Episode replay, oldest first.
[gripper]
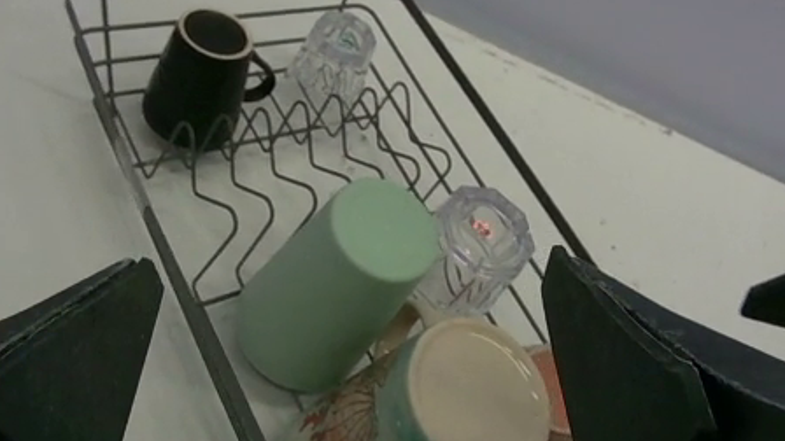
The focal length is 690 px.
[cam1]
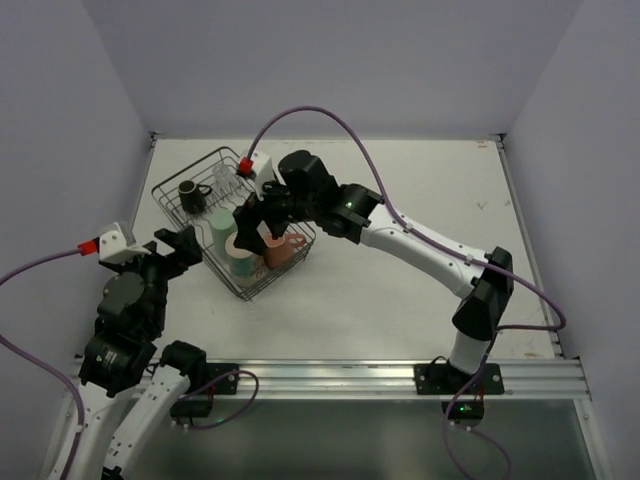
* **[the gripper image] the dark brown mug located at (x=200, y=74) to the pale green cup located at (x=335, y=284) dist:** 17.8cm
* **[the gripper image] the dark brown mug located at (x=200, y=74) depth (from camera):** 42.7cm
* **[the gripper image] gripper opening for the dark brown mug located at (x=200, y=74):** 5.9cm
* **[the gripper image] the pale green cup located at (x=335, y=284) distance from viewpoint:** 33.1cm
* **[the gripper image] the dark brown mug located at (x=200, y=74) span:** 9.2cm
